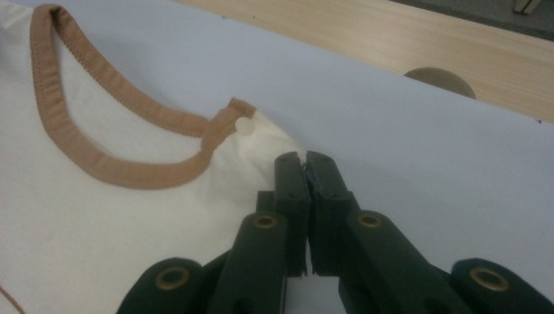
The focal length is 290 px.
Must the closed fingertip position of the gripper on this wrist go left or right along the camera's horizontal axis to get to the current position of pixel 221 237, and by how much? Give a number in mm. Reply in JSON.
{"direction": "left", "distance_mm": 30}

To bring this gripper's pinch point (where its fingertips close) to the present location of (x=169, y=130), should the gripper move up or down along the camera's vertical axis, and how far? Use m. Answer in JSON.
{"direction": "up", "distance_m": 0.021}

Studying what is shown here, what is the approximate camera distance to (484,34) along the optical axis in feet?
0.699

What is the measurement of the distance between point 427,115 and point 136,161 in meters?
0.155

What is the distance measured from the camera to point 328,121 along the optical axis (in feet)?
0.517

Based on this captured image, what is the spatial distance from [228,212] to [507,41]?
23.8 cm

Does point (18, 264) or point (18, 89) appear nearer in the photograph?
point (18, 264)

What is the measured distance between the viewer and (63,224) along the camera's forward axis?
0.449 feet

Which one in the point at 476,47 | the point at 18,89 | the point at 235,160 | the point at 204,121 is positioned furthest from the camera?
the point at 476,47

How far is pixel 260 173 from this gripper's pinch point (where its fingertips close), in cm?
1.5

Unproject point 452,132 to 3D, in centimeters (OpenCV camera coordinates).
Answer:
(9.4, -1.3, 15.0)

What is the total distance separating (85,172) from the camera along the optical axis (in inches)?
5.72

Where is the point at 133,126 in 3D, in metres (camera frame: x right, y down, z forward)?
(-0.077, -0.017, 0.154)

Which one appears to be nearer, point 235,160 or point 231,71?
point 235,160

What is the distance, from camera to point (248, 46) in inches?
7.44

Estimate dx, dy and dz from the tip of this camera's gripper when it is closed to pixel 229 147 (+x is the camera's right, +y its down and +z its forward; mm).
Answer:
(-30, -11, 13)

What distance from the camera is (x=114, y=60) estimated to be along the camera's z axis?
0.621 ft

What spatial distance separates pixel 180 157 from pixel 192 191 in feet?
0.075

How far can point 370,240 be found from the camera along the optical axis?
6.2 cm

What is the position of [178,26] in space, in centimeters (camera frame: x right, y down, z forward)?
(-7.0, -9.3, 20.2)

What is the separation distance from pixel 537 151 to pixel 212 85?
7.04 inches

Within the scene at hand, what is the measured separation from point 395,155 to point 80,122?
0.171 metres

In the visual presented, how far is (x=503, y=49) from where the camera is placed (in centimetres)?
20.5

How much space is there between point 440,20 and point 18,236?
305 mm

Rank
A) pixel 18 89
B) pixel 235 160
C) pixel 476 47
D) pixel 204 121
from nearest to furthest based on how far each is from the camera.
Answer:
pixel 235 160, pixel 204 121, pixel 18 89, pixel 476 47

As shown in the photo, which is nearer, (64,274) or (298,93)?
(64,274)

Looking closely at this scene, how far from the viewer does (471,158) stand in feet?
0.467
